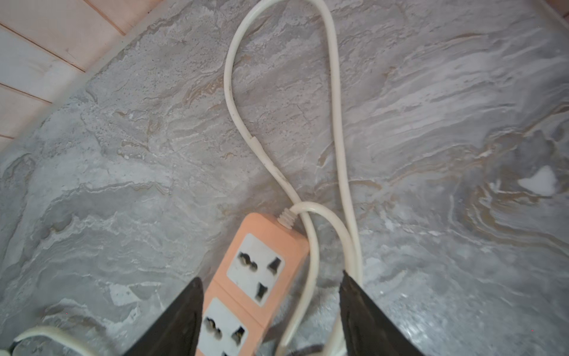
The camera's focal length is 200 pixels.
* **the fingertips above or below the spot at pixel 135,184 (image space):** Below
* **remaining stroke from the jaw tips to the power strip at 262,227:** 0.050 meters
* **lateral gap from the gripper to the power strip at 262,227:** Left 0.009 meters
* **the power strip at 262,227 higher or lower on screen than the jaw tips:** Higher
